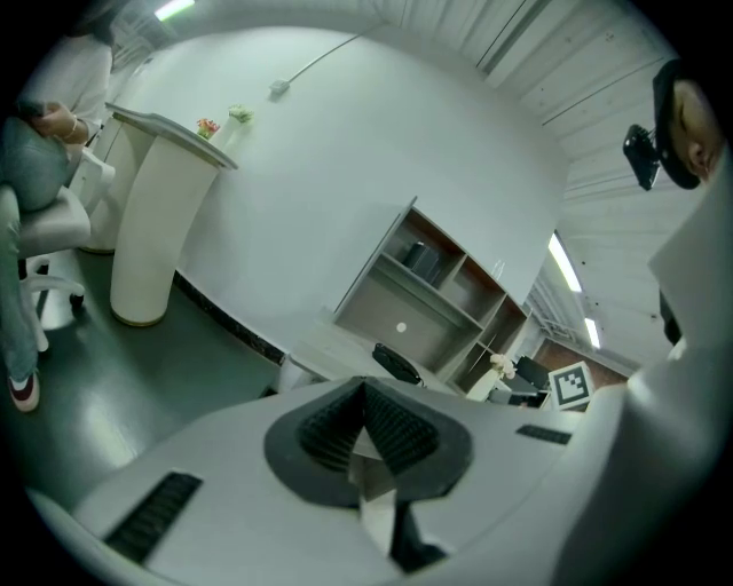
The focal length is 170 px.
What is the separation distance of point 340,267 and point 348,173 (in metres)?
0.447

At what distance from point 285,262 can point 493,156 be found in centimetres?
131.6

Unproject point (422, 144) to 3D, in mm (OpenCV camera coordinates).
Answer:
(282, -770, 700)

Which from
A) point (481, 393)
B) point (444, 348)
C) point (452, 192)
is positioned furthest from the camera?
point (444, 348)

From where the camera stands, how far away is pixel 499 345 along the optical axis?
82.9 centimetres

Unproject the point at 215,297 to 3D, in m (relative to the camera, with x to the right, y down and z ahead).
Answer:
(-0.797, 0.014, 0.741)

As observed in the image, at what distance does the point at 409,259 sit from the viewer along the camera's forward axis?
686mm

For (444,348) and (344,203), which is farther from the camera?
(444,348)

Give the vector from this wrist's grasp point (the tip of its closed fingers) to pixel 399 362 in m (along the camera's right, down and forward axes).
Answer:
(0.102, 0.181, 0.457)

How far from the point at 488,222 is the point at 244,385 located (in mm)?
1430

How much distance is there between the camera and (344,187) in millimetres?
714

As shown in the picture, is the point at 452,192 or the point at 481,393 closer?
the point at 481,393

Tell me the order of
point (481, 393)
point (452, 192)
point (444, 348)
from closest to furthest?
point (481, 393) < point (452, 192) < point (444, 348)

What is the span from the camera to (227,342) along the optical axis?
71.5 cm

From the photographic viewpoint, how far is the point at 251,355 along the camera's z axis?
2.508ft

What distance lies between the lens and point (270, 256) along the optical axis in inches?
29.05

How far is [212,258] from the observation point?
708mm

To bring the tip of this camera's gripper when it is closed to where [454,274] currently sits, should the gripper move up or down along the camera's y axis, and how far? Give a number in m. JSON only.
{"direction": "up", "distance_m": 0.138}

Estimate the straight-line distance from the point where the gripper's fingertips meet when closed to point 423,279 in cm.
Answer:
59.9

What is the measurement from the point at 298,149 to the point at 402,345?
1115 millimetres

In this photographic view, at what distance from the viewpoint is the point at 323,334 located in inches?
20.79

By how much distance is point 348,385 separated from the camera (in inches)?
3.83

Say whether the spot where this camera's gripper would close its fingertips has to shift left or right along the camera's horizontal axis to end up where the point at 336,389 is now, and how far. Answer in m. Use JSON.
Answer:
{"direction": "left", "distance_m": 0.026}

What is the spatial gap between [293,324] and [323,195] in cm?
62.7

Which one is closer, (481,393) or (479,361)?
(481,393)

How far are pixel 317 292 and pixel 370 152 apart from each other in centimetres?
72.2

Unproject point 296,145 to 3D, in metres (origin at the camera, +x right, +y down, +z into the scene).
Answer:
(-0.348, -0.730, 0.657)
